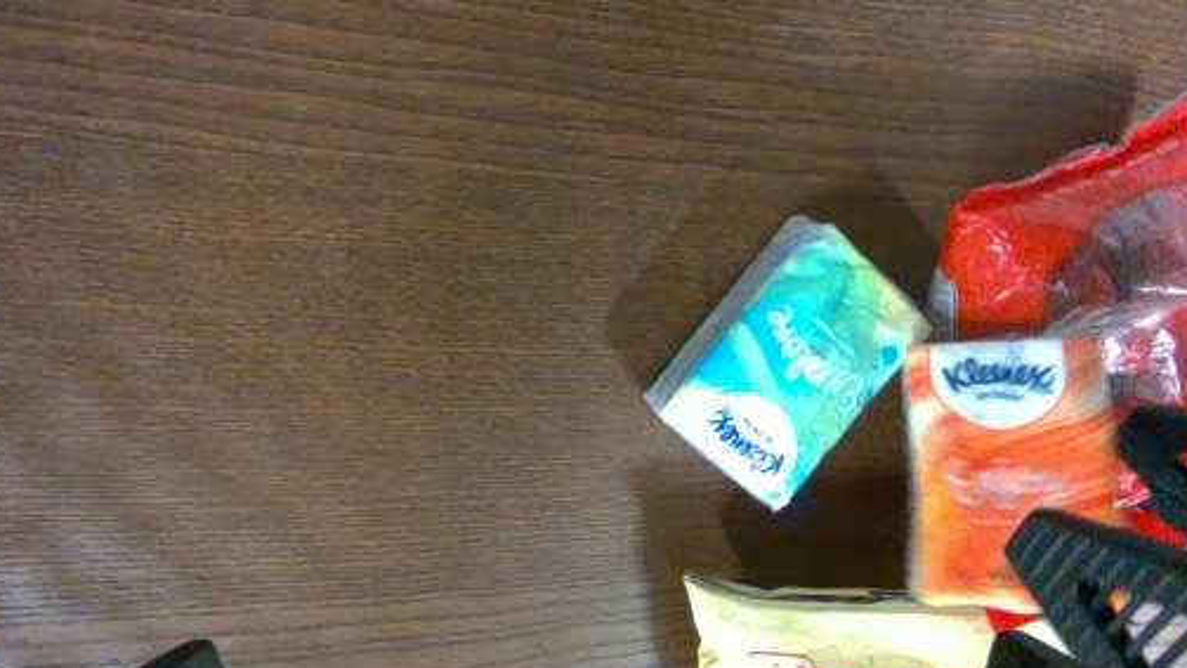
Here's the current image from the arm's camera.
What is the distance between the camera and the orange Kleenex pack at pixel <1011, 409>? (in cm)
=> 21.3
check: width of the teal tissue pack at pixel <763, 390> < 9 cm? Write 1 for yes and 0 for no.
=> 1
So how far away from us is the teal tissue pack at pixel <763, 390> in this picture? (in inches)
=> 8.9
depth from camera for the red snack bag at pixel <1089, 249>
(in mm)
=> 213
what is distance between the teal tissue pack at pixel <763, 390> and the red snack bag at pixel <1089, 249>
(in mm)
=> 98
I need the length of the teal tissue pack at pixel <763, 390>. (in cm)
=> 7.5
